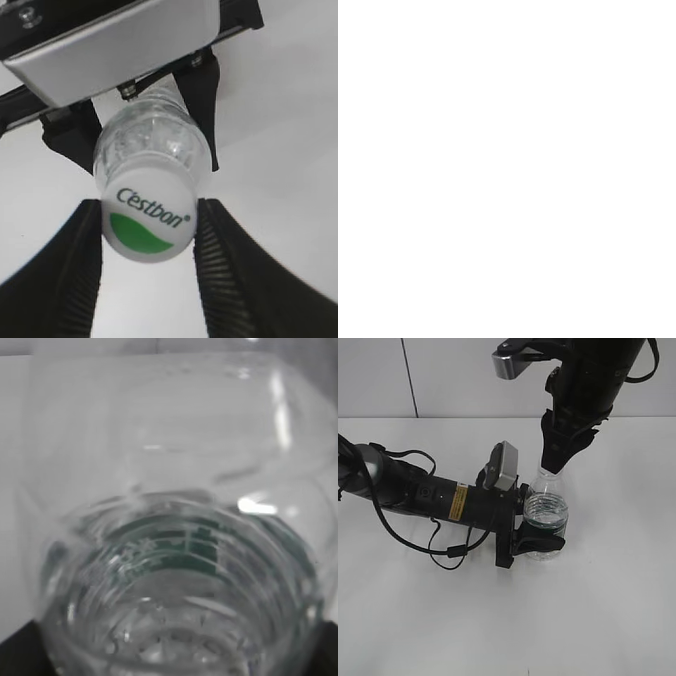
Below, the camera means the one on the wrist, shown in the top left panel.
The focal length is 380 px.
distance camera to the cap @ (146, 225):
119 millimetres.
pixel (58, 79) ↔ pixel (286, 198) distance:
222 millimetres.
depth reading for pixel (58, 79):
122 millimetres.
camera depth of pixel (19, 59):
115 millimetres.
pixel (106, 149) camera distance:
167 millimetres.
